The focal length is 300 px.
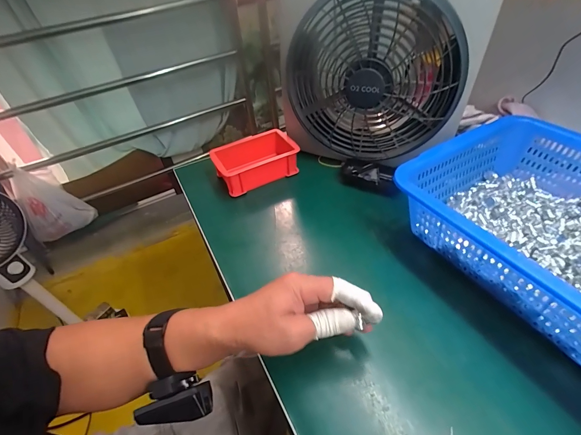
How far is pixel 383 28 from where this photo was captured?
44.6 cm

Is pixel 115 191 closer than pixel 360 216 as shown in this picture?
No

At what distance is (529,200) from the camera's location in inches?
16.62

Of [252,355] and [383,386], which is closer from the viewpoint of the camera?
[383,386]

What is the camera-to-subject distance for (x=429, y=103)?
46.9 cm

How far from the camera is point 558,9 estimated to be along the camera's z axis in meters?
0.498

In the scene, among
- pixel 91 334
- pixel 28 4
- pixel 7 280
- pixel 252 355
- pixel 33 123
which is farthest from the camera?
pixel 33 123

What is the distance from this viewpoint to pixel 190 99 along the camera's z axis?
1391 millimetres

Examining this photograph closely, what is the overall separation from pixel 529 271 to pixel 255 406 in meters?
0.410

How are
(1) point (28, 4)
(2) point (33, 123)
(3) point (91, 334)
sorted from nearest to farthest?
(3) point (91, 334) → (1) point (28, 4) → (2) point (33, 123)

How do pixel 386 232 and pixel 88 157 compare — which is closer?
pixel 386 232

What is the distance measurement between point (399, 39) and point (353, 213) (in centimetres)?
26.4

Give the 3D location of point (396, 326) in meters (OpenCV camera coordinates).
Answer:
(0.130, 0.135, 0.373)

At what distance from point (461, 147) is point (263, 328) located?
0.371m

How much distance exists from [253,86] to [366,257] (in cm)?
127.7

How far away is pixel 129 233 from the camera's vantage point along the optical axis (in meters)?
1.584

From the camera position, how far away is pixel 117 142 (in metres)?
1.341

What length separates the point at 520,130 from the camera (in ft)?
1.513

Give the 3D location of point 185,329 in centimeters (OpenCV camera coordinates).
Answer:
(-10.2, 10.9, 28.6)

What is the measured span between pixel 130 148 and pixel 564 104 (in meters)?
1.500

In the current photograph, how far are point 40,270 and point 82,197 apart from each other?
1.446 feet

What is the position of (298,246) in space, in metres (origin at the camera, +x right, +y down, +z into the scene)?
(0.013, 0.044, 0.455)

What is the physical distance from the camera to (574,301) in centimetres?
25.2
